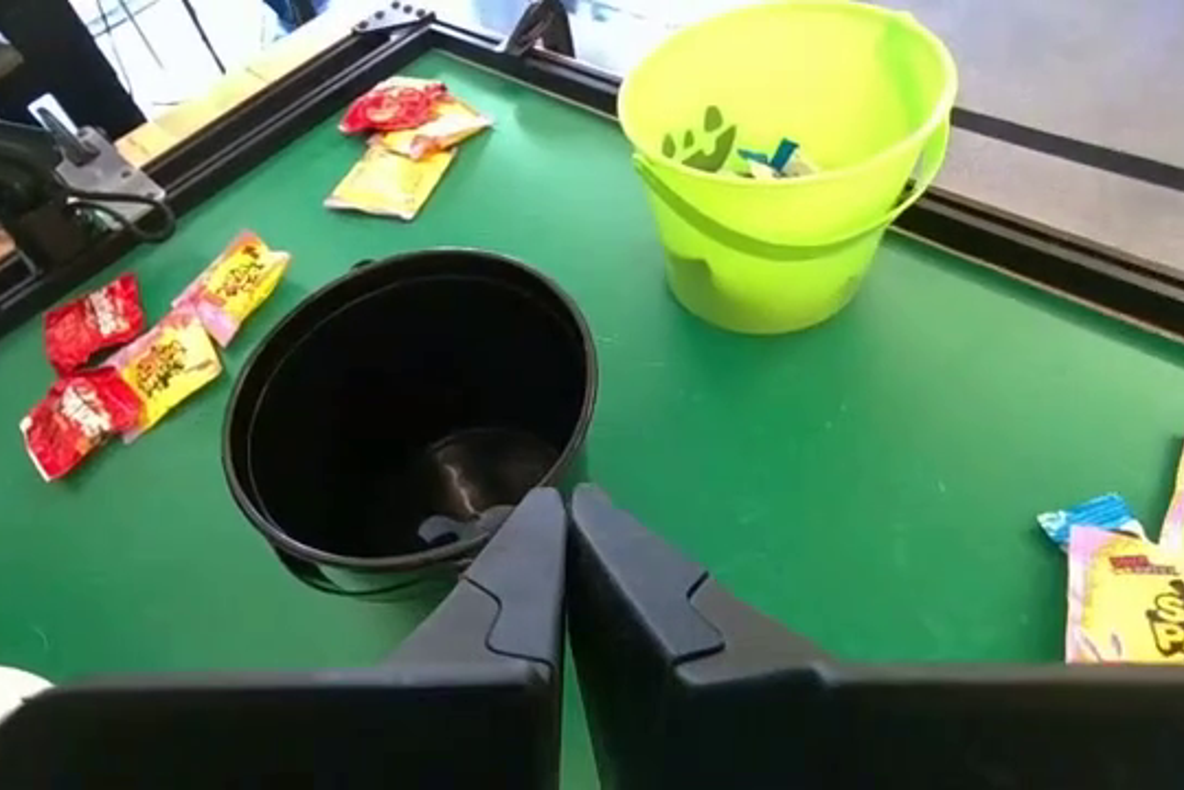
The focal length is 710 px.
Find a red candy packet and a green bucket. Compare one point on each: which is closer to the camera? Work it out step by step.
Red candy packet: pixel (90, 325), depth ≈ 50.6 cm
Green bucket: pixel (827, 75), depth ≈ 38.2 cm
Compare the depths: 38.2 < 50.6
Closer: green bucket
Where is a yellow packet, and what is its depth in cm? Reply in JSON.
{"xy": [389, 183], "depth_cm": 53.3}
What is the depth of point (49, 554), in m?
0.403
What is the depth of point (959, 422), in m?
0.334
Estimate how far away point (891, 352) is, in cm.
36.5
